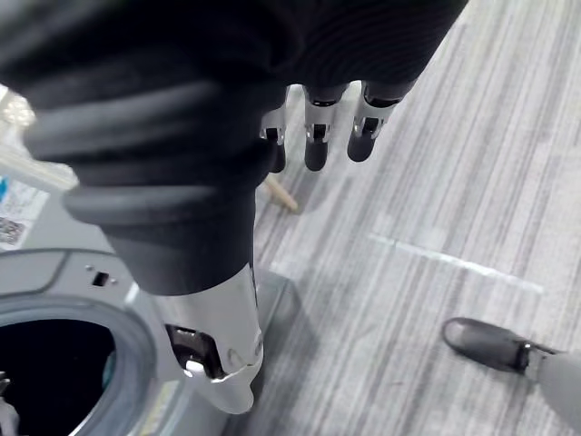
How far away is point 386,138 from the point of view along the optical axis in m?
0.709

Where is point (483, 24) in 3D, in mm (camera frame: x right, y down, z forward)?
(513, -521, 690)

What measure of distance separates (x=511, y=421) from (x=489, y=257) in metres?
0.273

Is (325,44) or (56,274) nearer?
(325,44)

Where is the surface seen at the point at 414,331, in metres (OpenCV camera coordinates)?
(0.259, 0.202, 0.539)

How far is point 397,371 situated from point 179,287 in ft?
1.937

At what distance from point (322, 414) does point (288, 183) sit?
582 mm

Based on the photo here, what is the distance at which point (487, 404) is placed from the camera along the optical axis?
17.95 inches

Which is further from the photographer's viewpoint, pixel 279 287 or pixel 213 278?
pixel 279 287

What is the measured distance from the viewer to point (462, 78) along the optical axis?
66.7 centimetres

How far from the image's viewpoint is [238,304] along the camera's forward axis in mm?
70

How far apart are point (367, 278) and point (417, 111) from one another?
17.48 inches

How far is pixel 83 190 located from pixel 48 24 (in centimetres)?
2.8

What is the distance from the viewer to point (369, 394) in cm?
53.7

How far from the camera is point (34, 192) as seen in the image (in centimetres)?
24.6

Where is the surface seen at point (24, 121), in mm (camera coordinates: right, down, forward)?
(-326, -135, 340)

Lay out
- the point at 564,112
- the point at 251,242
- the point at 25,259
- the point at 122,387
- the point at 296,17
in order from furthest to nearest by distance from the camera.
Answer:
1. the point at 564,112
2. the point at 122,387
3. the point at 25,259
4. the point at 251,242
5. the point at 296,17

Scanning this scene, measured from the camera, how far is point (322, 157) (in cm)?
19.5

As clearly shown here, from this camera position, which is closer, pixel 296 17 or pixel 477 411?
pixel 296 17

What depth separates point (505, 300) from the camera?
1.617ft

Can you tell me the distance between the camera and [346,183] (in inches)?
28.41

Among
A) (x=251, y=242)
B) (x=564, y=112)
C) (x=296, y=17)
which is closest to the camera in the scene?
(x=296, y=17)

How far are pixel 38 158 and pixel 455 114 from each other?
78.9 cm
